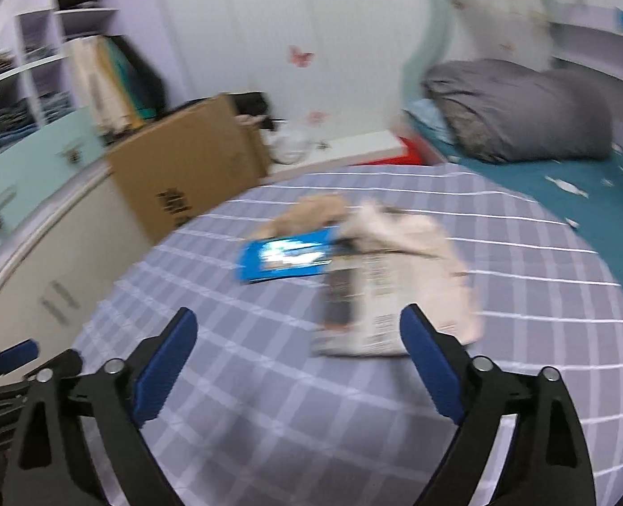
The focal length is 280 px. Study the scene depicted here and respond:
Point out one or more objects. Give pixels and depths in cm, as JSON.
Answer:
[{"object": "blue wrapper", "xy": [286, 259], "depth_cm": 24.2}, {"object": "folded newspaper", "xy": [378, 297], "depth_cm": 17.9}]

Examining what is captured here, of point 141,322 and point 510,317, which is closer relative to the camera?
point 510,317

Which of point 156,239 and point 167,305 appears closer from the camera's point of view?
point 167,305

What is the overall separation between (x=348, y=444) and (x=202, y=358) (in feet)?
0.416

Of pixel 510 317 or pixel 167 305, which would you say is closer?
pixel 510 317

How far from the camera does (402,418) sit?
12.9 cm

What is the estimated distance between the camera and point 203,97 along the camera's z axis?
1235mm

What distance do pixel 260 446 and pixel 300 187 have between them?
30.6 cm

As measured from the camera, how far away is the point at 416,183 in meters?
0.303

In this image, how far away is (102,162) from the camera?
85.1cm

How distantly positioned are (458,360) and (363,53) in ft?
4.781

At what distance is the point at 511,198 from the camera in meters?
0.233

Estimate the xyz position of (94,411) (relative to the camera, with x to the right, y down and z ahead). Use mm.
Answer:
(-54, 42, 45)

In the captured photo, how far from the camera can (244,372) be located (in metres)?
0.177

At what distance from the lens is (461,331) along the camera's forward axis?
0.143 m

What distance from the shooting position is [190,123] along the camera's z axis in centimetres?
69.5

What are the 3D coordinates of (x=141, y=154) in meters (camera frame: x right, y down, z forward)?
(-0.568, -0.320, 0.751)

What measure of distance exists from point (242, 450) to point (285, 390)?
50mm
